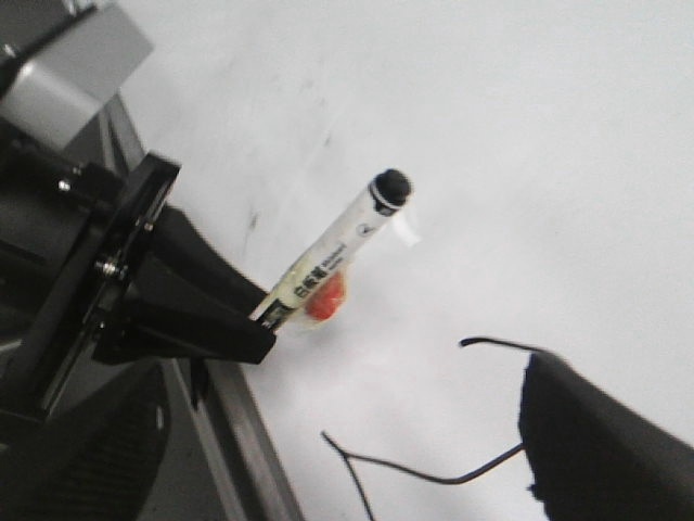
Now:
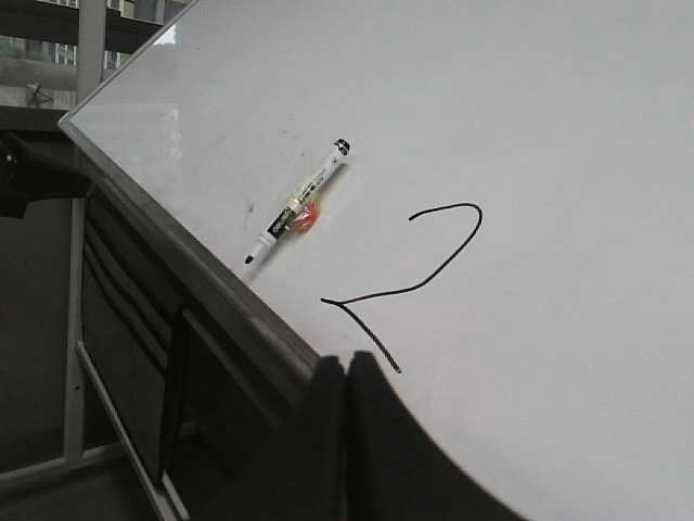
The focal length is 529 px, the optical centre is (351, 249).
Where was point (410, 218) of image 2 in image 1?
[462, 343]
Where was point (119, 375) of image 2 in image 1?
hidden
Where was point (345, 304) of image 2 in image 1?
[350, 458]
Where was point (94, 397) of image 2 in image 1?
hidden
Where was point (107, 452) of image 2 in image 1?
hidden
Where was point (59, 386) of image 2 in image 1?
hidden
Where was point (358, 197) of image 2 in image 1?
[394, 264]
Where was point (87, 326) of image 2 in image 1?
hidden
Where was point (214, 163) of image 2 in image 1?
[216, 115]
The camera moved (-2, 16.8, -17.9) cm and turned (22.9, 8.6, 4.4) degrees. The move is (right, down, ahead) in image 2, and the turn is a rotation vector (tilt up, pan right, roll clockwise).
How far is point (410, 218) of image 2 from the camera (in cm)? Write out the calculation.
In image 1: (462, 343)
Lens distortion: small
Without the rotation = (462, 343) rotated by (-22.9, -8.6, -4.4) degrees = (408, 579)
Parallax in y = 579 - 218 = 361 px
Pixels from centre = 579 - 249 = 330 px
Depth = (focal length · move down - pixels from centre · move ahead) / parallax = (529 · 16.8 - 330 · (-17.9)) / 361 = (8887.2 - (-5907)) / 361 = 14794.2 / 361 = 41.0 cm
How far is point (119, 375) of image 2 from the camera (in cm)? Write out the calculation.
In image 1: hidden, so can't triangulate
Depth by eye ≈ 84.3 cm
